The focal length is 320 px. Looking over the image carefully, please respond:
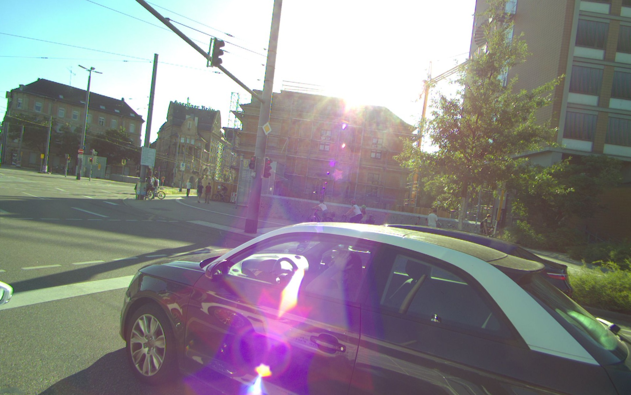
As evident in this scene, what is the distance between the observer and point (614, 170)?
2158 cm

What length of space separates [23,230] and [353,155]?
1294 inches

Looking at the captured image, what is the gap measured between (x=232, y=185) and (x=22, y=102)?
67.0 m

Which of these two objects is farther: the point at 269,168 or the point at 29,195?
the point at 29,195

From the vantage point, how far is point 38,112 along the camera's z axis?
71.1m

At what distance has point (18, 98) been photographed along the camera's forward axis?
2725 inches

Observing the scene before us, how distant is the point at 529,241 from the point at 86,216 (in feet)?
84.7

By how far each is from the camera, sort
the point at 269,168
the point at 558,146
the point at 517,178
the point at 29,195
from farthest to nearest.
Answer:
1. the point at 29,195
2. the point at 269,168
3. the point at 517,178
4. the point at 558,146

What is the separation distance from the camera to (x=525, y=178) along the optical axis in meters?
8.64

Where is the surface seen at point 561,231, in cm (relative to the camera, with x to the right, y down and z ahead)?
(1704, 171, 2261)

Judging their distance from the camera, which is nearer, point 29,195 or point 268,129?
point 268,129

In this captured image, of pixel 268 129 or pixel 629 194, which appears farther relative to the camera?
pixel 629 194

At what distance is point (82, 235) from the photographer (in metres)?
8.39

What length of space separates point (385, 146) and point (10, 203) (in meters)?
32.7

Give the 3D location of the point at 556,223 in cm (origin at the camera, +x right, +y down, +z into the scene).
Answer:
(1842, 128, 2490)

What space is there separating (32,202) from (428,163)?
1657 centimetres

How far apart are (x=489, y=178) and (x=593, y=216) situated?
18.7 metres

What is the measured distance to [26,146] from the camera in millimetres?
65446

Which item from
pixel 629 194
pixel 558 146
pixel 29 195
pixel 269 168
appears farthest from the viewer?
pixel 629 194

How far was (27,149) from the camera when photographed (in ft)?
230

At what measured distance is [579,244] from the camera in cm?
2190

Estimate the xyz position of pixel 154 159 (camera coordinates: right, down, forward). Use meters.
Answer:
(-12.23, -3.38, 24.40)

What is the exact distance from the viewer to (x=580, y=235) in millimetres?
22300
